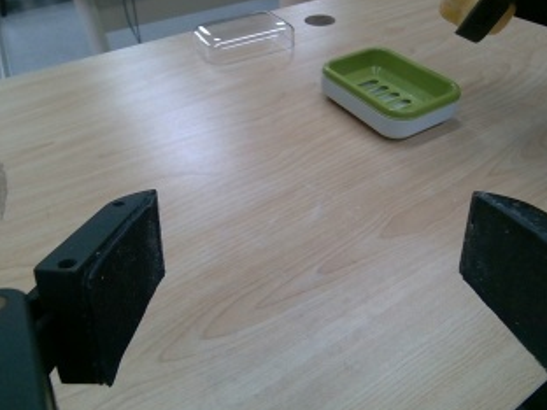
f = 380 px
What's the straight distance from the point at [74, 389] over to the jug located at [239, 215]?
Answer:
There isn't a jug in this view.
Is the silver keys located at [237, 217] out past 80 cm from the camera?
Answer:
I can't find the silver keys in this picture.
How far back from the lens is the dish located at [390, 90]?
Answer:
approximately 42.7 cm
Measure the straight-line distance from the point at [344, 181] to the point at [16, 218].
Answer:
approximately 28.5 cm
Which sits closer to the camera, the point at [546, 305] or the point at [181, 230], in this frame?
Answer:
the point at [546, 305]
